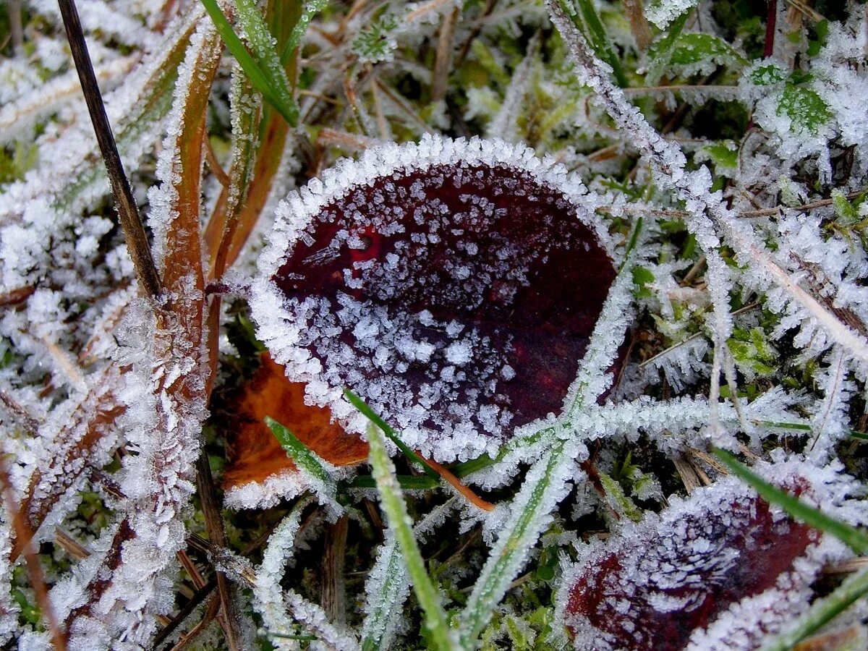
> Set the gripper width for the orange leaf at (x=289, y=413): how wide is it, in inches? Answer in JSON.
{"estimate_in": 0.7}
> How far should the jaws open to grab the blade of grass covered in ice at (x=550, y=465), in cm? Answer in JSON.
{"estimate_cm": 0.4}
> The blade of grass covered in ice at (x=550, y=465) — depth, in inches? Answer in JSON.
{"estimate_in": 4.8}
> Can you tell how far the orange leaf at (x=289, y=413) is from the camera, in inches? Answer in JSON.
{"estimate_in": 5.2}
